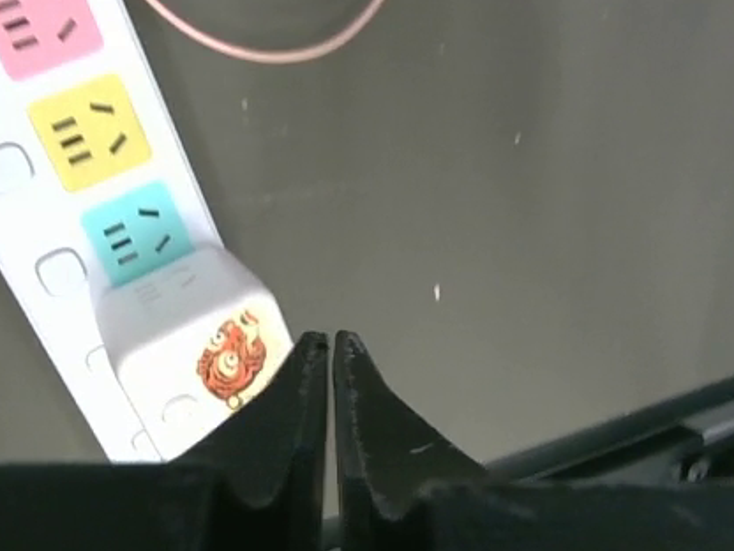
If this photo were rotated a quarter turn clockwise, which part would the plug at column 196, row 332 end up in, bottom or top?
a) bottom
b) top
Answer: b
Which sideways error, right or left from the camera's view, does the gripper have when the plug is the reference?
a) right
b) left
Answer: a
